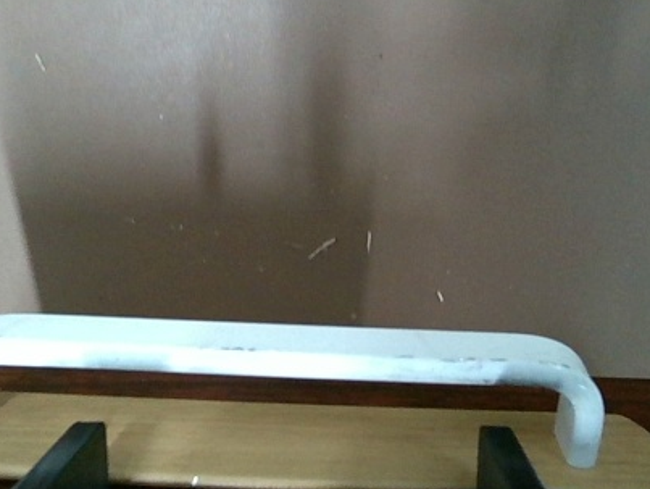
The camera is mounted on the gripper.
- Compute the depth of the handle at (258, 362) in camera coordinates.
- 148 millimeters
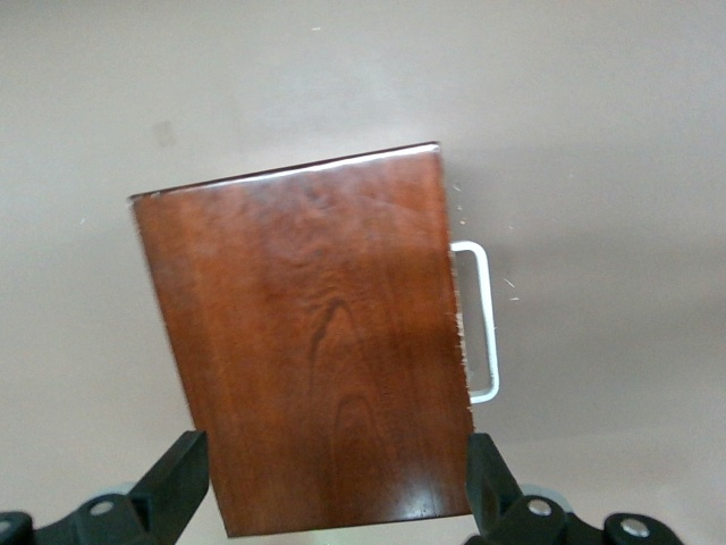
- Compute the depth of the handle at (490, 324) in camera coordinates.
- 585 millimeters
